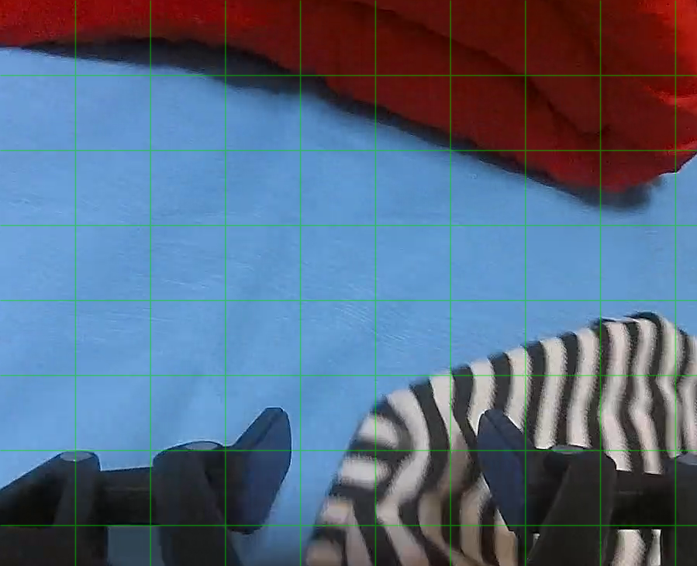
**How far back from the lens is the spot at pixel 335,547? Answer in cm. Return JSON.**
{"value_cm": 16.3}

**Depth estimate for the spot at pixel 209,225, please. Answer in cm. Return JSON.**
{"value_cm": 23.2}

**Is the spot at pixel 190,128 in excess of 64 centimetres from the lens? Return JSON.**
{"value": false}

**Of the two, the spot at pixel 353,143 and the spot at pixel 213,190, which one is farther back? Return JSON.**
{"value": "spot at pixel 353,143"}

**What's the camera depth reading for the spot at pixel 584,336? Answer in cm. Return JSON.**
{"value_cm": 22.9}

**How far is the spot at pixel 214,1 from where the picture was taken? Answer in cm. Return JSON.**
{"value_cm": 23.4}

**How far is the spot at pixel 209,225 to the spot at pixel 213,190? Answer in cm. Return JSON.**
{"value_cm": 2.0}

